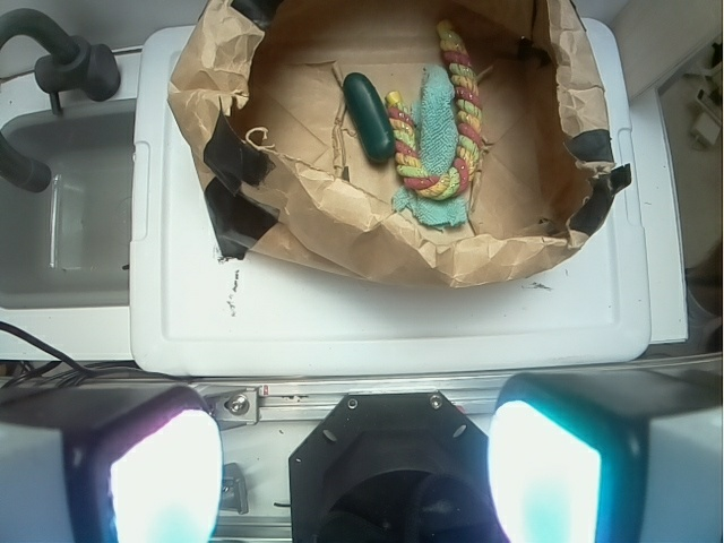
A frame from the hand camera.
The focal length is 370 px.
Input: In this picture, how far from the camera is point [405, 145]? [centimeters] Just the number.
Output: 28.8
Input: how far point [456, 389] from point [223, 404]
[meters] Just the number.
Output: 0.187
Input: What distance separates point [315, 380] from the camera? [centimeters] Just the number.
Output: 30.0
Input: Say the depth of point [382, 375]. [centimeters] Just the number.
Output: 30.0
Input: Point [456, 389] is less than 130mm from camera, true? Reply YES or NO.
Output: NO
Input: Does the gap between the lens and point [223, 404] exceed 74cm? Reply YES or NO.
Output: NO
